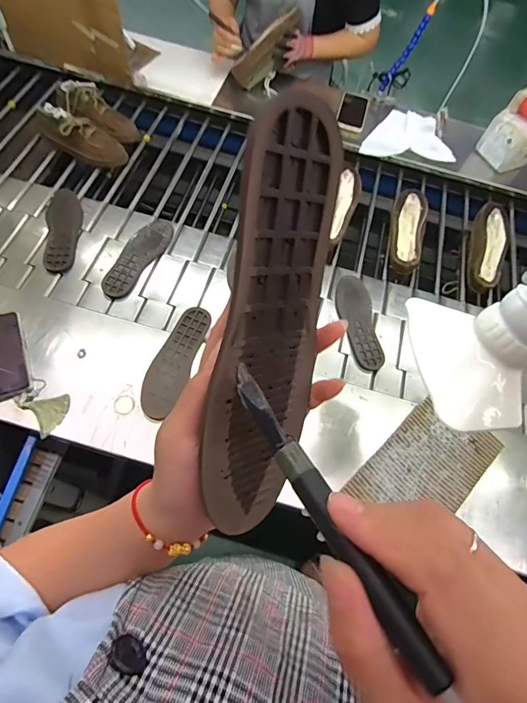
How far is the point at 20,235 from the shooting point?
3.099 ft

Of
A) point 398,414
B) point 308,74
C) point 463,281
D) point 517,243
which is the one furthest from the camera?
point 308,74

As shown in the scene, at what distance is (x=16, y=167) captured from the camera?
1.060 m

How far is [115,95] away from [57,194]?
46.2cm

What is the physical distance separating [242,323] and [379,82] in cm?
147.3

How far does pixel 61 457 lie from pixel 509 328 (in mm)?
832

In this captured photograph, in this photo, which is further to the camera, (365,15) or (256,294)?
(365,15)

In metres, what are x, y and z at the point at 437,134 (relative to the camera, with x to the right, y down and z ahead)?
(0.516, -0.643, 1.195)

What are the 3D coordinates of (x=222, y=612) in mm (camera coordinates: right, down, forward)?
(-25, 160, 255)

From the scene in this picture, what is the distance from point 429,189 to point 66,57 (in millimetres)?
1151

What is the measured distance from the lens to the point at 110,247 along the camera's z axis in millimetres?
953

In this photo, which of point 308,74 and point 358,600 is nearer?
point 358,600

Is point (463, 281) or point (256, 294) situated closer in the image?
point (256, 294)

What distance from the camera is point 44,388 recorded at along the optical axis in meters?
0.739

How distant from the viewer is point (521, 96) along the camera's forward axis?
3.439ft

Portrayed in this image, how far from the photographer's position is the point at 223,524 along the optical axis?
234 millimetres

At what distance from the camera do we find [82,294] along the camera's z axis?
0.879m

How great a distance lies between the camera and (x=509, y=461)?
78.4 centimetres

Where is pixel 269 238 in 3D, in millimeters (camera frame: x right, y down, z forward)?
(3, -57, 202)

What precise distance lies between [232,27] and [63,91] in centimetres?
50.9

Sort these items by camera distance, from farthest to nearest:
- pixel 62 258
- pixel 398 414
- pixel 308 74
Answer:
pixel 308 74
pixel 62 258
pixel 398 414

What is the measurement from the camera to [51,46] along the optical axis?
1173 mm

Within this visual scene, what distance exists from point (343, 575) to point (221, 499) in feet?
0.308
